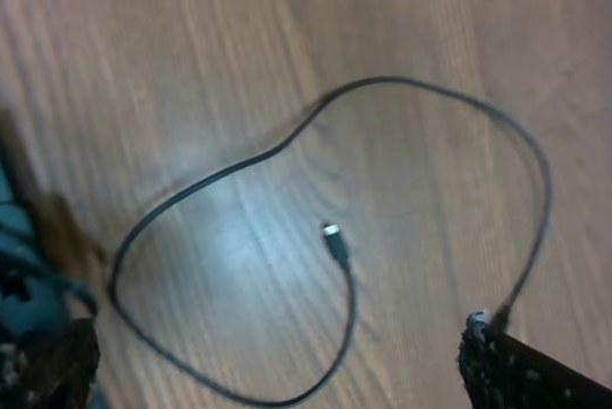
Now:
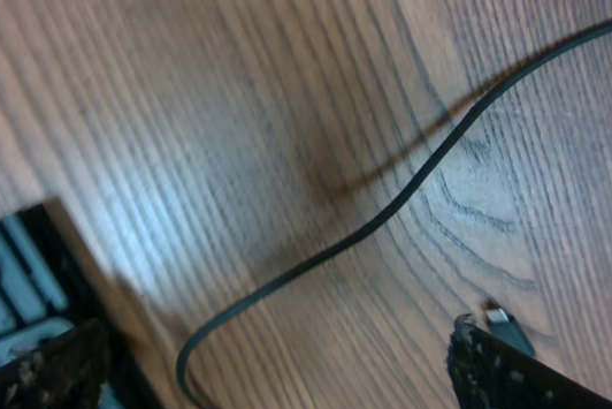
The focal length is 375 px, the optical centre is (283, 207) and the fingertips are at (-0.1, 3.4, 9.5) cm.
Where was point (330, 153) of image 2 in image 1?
[241, 116]
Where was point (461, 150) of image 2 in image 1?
[314, 129]
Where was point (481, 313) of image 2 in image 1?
[320, 231]
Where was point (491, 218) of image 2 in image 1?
[328, 172]
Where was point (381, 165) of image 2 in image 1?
[270, 130]
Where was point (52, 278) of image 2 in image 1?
[0, 172]
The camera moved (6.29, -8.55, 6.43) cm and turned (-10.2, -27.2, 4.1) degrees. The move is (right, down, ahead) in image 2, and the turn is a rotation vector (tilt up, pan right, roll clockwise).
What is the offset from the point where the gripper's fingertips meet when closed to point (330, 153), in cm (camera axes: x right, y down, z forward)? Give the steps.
Same point in image 1: (241, 116)
Lens distortion: small
Without the rotation = (241, 116) rotated by (10.2, 27.2, -4.1) degrees = (419, 29)
Shift in y = 29 - 153 = -124 px
Pixels from centre = 29 - 207 = -178 px
Depth = (focal length * move down - pixels from centre * move ahead) / shift = (375 * (-8.55) - (-178) * 6.43) / (-124) = (-3206.25 - (-1144.54)) / (-124) = -2061.71 / (-124) = 16.6 cm
Right of the camera = (x - centre x) * depth / focal length = (330 - 283) * 16.6 / 375 = 2.1 cm
Down from the camera = (y - centre y) * depth / focal length = (153 - 207) * 16.6 / 375 = -2.4 cm
Offset = (right, down, depth) - fingertips = (2.1, -2.4, 16.6) - (-0.1, 3.4, 9.5) = (2.2, -5.8, 7.1) cm
Would the fingertips close on that exact spot? no
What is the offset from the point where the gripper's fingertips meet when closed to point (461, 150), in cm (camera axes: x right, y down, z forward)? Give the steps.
Same point in image 1: (314, 129)
Lens distortion: small
Without the rotation = (314, 129) rotated by (10.2, 27.2, -4.1) degrees = (515, 24)
Shift in y = 24 - 150 = -126 px
Pixels from centre = 24 - 207 = -183 px
Depth = (focal length * move down - pixels from centre * move ahead) / shift = (375 * (-8.55) - (-183) * 6.43) / (-126) = (-3206.25 - (-1176.69)) / (-126) = -2029.56 / (-126) = 16.1 cm
Right of the camera = (x - centre x) * depth / focal length = (461 - 283) * 16.1 / 375 = 7.6 cm
Down from the camera = (y - centre y) * depth / focal length = (150 - 207) * 16.1 / 375 = -2.4 cm
Offset = (right, down, depth) - fingertips = (7.6, -2.4, 16.1) - (-0.1, 3.4, 9.5) = (7.7, -5.8, 6.6) cm
Would the fingertips close on that exact spot? no
